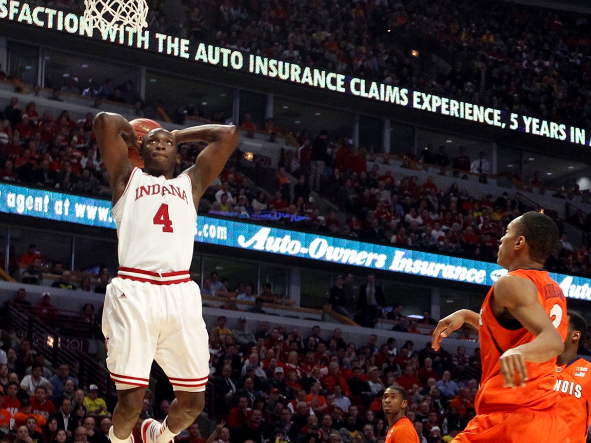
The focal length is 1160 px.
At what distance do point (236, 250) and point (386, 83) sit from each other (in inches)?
327

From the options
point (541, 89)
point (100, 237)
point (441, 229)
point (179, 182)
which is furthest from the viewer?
point (541, 89)

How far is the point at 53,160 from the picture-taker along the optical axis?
2552cm

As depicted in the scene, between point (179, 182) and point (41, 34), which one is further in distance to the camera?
point (41, 34)

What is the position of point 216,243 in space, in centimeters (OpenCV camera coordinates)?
(-184, 51, 2693)

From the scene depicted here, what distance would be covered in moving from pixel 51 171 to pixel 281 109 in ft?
34.1

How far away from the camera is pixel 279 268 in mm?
30729

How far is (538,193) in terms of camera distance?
117ft

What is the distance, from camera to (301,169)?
30.0m

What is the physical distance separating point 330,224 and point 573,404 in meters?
21.2

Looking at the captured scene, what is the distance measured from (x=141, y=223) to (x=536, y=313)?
2891 mm

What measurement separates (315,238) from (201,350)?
21.0 m

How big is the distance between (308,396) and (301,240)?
7.91 m

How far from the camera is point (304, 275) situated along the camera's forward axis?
31.4 m

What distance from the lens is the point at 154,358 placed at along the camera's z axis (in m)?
7.84

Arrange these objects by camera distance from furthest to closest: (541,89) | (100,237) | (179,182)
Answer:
(541,89)
(100,237)
(179,182)

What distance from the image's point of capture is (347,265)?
29347 mm

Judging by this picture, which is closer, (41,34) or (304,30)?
(41,34)

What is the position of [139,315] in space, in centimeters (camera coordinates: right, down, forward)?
(-102, 61, 751)

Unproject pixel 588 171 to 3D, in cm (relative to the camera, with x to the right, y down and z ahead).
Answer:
(1013, -172, 3997)

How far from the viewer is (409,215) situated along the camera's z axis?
31.1 meters

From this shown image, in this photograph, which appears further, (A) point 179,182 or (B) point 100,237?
(B) point 100,237

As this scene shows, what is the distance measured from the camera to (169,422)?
317 inches
